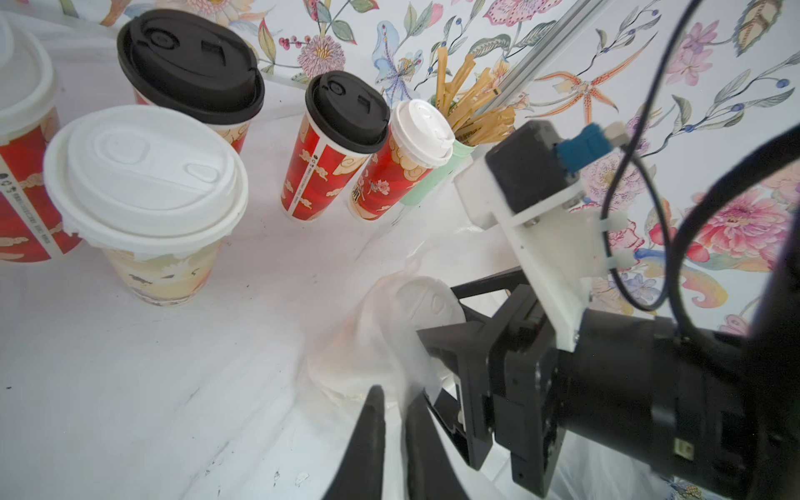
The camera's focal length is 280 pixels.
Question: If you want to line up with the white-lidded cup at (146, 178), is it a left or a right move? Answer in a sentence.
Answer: To grasp the white-lidded cup at (146, 178), the jaws have to slide left.

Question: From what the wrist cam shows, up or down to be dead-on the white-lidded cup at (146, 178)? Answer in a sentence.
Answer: To be aimed dead at the white-lidded cup at (146, 178), I should move in my camera view up.

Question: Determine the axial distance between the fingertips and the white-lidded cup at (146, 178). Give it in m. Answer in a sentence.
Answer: Only counting the approach direction, the white-lidded cup at (146, 178) is forward of the fingertip plane by 0.081 m.

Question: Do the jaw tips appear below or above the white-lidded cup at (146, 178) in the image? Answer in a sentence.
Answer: The jaw tips appear below the white-lidded cup at (146, 178) in the image.

